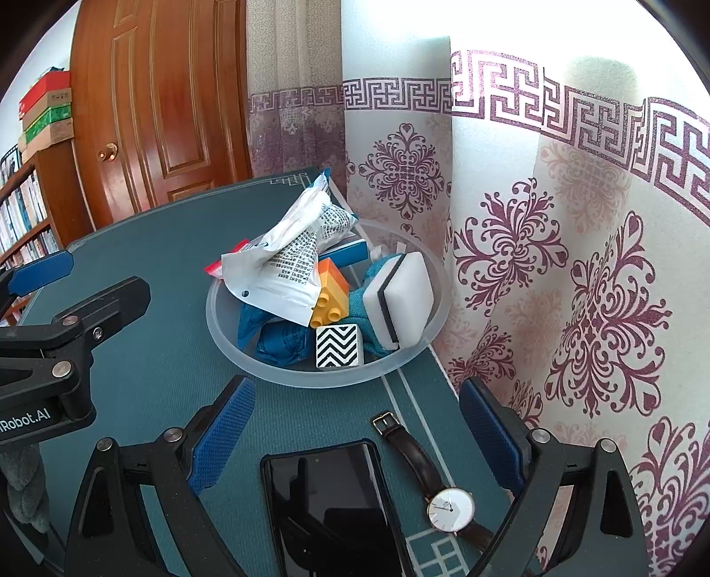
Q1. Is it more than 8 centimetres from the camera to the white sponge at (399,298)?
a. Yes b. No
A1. a.

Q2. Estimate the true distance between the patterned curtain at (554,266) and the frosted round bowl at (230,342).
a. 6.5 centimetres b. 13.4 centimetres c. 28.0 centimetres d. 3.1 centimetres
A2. c.

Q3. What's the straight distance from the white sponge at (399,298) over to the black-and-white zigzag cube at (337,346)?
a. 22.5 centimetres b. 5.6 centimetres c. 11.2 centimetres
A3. b.

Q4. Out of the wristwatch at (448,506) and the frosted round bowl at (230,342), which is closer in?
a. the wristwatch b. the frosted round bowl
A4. a.

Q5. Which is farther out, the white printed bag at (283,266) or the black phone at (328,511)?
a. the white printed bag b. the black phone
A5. a.

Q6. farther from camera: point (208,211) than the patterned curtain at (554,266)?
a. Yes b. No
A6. a.

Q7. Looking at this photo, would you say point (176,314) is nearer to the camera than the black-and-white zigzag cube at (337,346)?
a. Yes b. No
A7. b.

